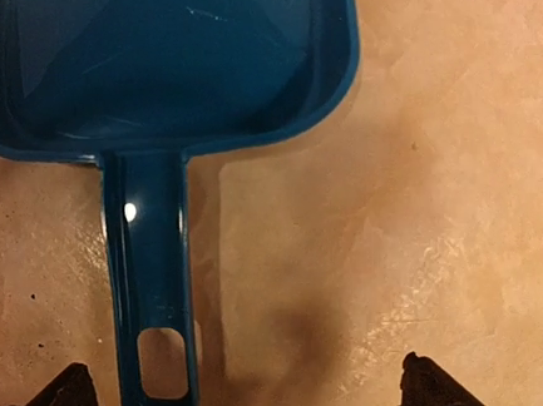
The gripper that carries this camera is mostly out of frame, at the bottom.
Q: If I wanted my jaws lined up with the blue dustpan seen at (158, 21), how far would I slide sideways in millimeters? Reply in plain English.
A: 28 millimetres to the left.
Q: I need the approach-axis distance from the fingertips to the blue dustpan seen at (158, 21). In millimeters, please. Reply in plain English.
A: Close to 75 millimetres.
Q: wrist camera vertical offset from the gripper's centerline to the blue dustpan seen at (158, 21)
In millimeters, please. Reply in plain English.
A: 70 millimetres up.
